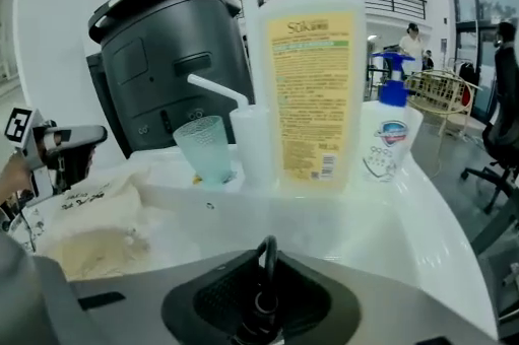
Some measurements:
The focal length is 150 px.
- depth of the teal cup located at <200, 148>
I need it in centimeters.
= 21.2
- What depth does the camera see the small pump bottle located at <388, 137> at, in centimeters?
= 14.2
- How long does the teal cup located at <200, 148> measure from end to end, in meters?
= 0.122
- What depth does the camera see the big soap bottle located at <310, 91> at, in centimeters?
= 12.8
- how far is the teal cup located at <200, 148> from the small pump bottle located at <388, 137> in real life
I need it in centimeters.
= 24.2
